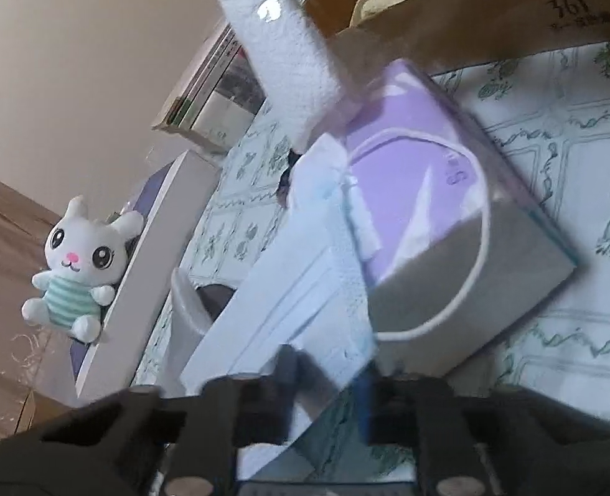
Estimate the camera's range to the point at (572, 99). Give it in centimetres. 18.8
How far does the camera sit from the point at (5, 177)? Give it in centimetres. 118.4
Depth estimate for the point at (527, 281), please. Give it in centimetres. 14.8
